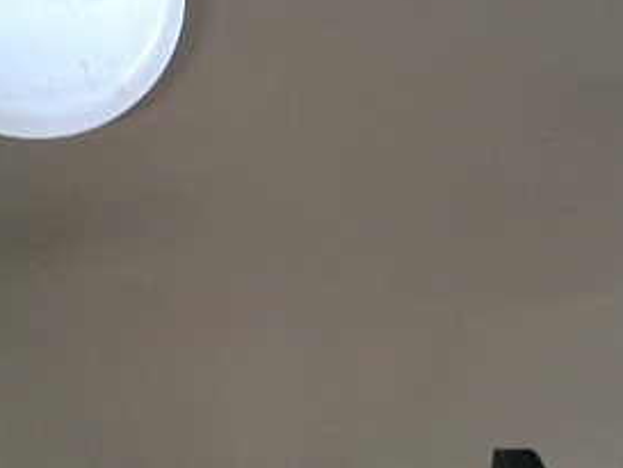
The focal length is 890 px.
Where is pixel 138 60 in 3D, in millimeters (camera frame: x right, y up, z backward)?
(-109, 109, -545)

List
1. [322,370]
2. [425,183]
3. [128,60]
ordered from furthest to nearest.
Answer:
[322,370], [425,183], [128,60]

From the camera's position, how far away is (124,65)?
21.51 inches

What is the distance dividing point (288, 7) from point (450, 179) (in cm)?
16.3

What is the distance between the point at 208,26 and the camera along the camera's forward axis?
547 mm

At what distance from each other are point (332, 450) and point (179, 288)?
17.8 centimetres

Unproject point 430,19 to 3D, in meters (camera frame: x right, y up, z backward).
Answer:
(0.076, 0.138, -0.560)

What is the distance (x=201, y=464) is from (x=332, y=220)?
21.6 centimetres

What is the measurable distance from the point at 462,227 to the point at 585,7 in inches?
6.66

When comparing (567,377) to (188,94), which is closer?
(188,94)

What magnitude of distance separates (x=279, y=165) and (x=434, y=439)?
25.3 cm

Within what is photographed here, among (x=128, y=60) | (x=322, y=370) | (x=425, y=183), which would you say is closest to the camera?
(x=128, y=60)

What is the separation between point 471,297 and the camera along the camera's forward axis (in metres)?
0.647

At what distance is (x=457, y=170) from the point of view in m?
0.605

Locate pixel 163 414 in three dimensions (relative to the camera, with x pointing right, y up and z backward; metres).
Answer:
(-0.108, -0.130, -0.659)

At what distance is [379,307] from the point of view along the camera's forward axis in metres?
0.641

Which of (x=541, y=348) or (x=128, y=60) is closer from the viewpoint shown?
(x=128, y=60)

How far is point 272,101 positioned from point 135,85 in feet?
0.291

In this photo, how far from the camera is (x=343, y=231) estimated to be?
0.615 metres

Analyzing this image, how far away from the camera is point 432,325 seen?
2.140 ft

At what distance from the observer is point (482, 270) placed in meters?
0.639

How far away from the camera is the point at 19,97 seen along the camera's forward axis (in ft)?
1.798
